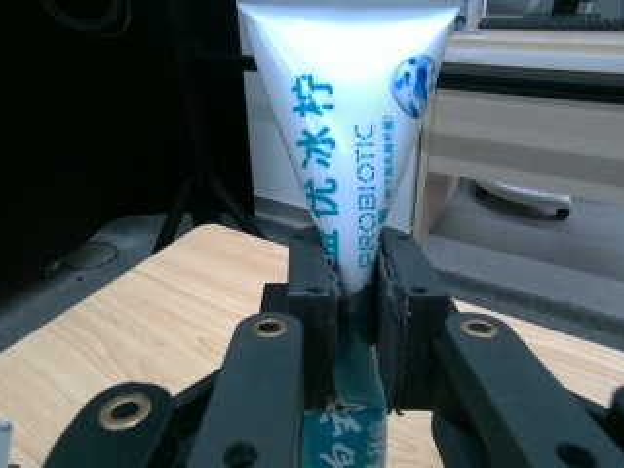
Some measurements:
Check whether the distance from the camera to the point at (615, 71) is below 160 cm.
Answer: Yes
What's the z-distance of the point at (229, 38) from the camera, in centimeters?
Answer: Estimated at 132.7 cm.
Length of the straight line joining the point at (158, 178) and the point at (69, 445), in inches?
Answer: Straight line: 72.9 in.
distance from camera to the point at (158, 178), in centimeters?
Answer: It's about 177.8 cm away.
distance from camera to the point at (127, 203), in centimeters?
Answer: The camera is 169.7 cm from the point at (127, 203).
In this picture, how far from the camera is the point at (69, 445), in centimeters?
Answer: I'd estimate 5.0 cm.
